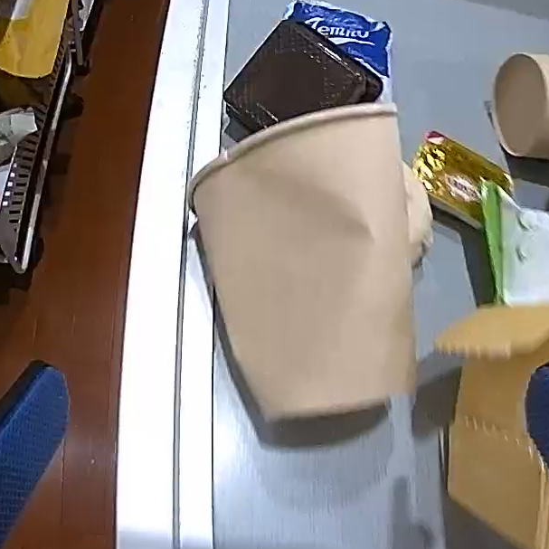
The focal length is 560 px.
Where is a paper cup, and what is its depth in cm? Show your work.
Location: (301, 210)
Edge pixels: (289, 120), (323, 414)
Size in pixels = sqrt((323 - 289)^2 + (414 - 120)^2) = 296 px
Real size: about 8.9 cm
Distance from the camera = focal length * real size / size in pixels = 560 * 8.9 / 296 = 16.8 cm
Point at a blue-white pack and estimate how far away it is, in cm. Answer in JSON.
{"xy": [346, 30], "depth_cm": 26.1}
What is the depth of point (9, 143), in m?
0.767
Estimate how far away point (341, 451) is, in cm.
19.3
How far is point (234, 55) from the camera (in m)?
0.281
